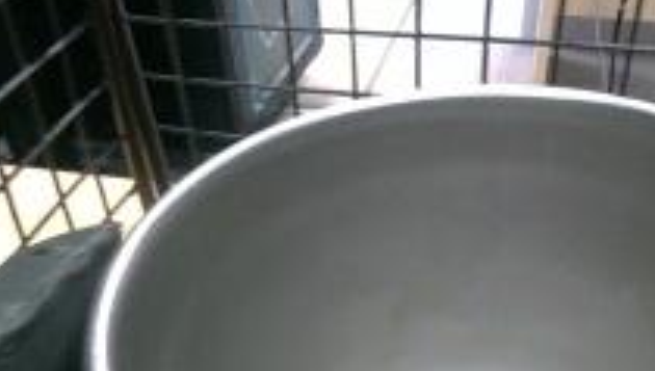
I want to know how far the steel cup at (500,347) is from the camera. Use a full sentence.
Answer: In camera coordinates, the steel cup at (500,347) has a depth of 0.107 m.
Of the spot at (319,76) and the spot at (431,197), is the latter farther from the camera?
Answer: no
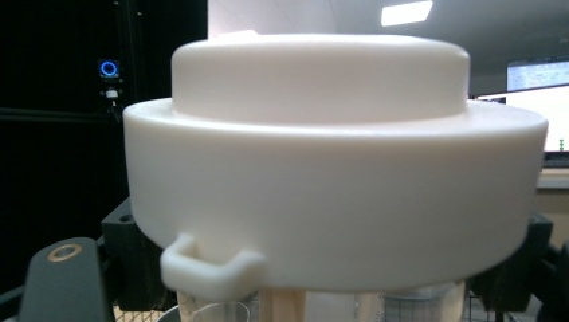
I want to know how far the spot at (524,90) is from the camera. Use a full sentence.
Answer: In camera coordinates, the spot at (524,90) has a depth of 1.560 m.
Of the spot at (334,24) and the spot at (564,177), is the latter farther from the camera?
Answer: no
